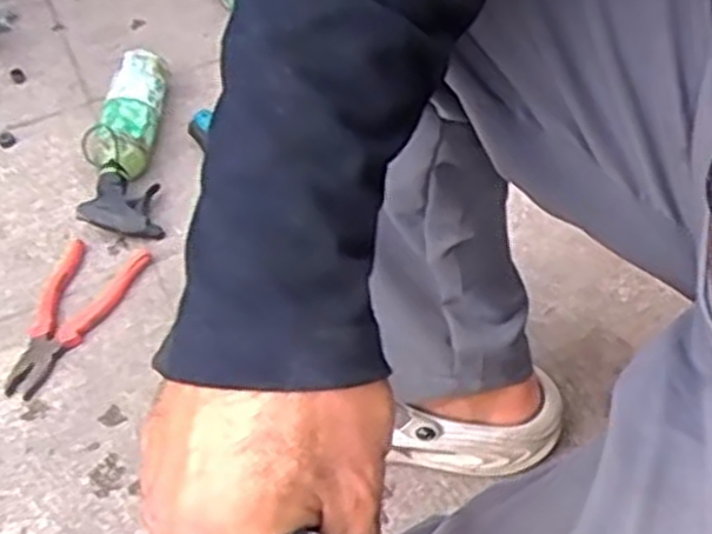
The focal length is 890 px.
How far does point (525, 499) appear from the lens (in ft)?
1.363

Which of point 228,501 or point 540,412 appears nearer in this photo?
point 228,501

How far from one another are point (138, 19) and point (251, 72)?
3.362 ft

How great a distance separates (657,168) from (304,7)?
23.9 centimetres

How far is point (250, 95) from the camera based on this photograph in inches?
11.61

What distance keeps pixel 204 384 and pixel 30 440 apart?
596mm

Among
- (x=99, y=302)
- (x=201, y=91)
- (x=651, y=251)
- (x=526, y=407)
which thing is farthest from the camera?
(x=201, y=91)

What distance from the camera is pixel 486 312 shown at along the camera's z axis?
63.8 centimetres

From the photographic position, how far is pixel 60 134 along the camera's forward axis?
1089 mm

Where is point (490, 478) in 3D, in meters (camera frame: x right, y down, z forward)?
(0.113, 0.178, 0.740)

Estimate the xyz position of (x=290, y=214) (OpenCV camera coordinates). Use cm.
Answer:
(-2.0, -1.6, 27.9)

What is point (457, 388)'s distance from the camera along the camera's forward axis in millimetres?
668

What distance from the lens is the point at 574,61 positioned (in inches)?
17.66

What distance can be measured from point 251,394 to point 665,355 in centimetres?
26.2

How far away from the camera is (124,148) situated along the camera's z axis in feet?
3.270

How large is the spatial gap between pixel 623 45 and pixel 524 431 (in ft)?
1.211

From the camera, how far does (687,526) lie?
35.7 cm

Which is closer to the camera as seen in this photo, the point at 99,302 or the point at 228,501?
the point at 228,501

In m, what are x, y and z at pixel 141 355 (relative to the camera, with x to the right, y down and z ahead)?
(-0.205, 0.086, 0.864)

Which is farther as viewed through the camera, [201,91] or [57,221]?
[201,91]

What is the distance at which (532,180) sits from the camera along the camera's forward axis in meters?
0.504

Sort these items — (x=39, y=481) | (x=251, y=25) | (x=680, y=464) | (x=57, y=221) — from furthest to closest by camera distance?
(x=57, y=221), (x=39, y=481), (x=680, y=464), (x=251, y=25)

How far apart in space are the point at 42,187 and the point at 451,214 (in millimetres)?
636
